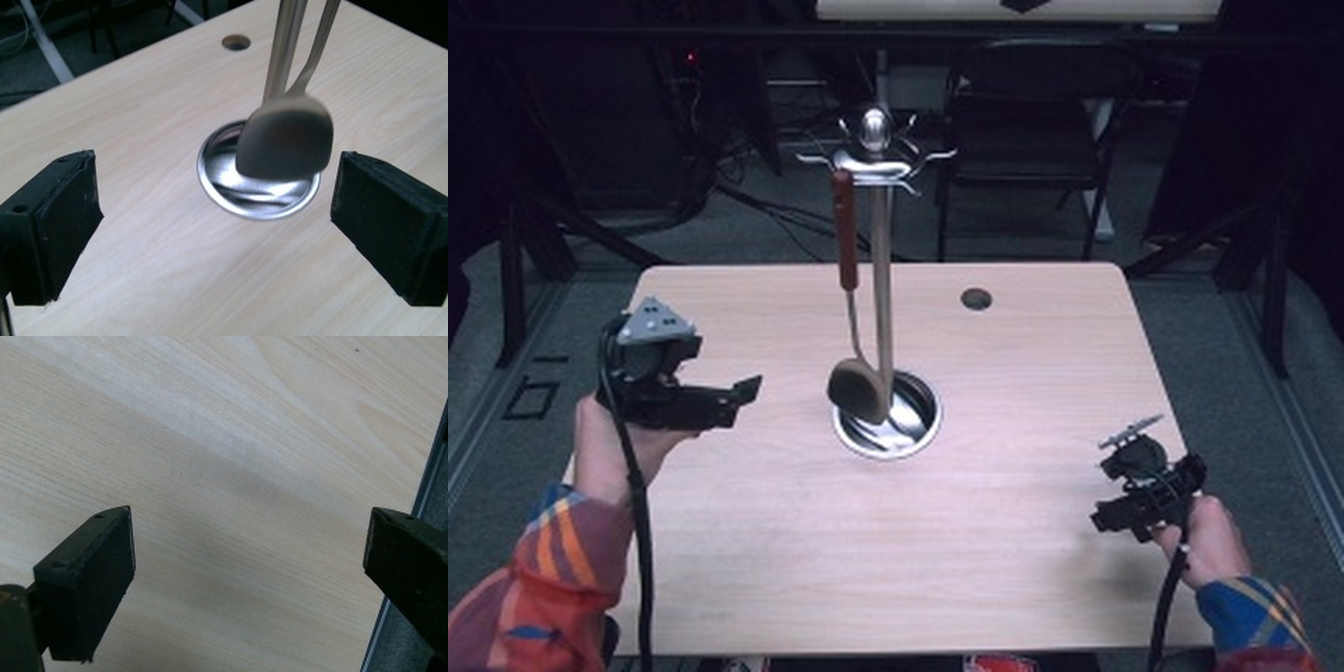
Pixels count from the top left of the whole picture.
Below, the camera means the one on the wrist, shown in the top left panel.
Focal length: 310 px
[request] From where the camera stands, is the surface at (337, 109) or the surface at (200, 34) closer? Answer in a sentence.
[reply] From the camera's viewpoint, the closer of the surface at (337, 109) and the surface at (200, 34) is the surface at (337, 109).
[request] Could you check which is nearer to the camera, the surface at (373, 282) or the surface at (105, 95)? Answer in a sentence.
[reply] Looking at the surface at (373, 282) and the surface at (105, 95), what sits nearer the lens is the surface at (373, 282).
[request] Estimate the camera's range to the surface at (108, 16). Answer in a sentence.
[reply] In this image, the depth of the surface at (108, 16) is roughly 41.9 in.
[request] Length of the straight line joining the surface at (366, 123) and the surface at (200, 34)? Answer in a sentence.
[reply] The distance separating the surface at (366, 123) and the surface at (200, 34) is roughly 12.3 in.
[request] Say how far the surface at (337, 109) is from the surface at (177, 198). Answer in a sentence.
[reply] In the real scene, the surface at (337, 109) and the surface at (177, 198) are separated by 10.1 in, point to point.
